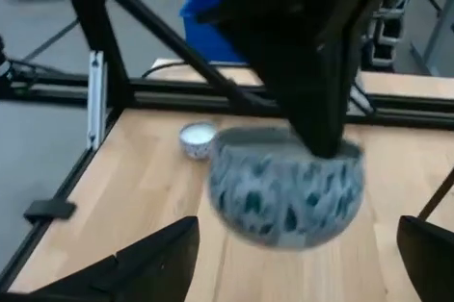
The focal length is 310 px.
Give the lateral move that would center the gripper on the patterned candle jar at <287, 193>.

About 0.4 cm left, I think.

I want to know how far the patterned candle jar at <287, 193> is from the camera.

10.0 cm, roughly.

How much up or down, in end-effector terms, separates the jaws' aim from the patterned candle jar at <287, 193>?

It's 1.5 cm up.

